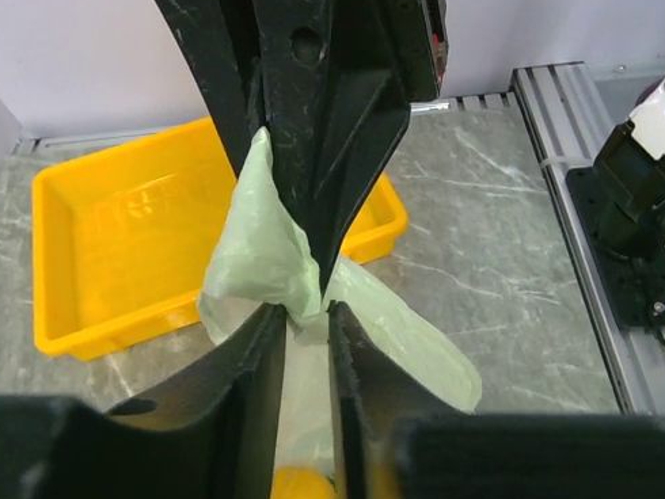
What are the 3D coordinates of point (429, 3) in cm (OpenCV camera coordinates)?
(2.8, -7.1, 15.3)

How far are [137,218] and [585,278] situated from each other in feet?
1.658

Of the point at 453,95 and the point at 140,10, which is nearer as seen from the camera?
the point at 140,10

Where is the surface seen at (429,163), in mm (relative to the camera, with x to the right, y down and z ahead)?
(118, -104, 644)

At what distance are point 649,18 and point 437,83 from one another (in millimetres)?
662

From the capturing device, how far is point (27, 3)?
62.0 cm

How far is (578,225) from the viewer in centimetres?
56.2

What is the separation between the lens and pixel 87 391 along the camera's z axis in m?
0.518

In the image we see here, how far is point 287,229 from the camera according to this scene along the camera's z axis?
139 millimetres

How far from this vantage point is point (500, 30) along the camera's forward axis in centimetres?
67.2

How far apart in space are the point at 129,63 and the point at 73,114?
13.5cm

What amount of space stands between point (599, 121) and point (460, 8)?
21.9cm

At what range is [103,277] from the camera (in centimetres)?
59.3

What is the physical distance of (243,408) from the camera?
8.1 cm

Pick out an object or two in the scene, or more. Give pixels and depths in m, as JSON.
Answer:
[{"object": "yellow tray", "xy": [128, 232], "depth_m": 0.627}, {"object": "plastic bag", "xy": [255, 252], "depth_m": 0.127}, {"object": "marbled worktop", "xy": [493, 261], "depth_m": 0.558}]

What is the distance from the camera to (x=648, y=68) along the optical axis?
69.7cm

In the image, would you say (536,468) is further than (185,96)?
No

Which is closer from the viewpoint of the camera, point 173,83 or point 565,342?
point 565,342
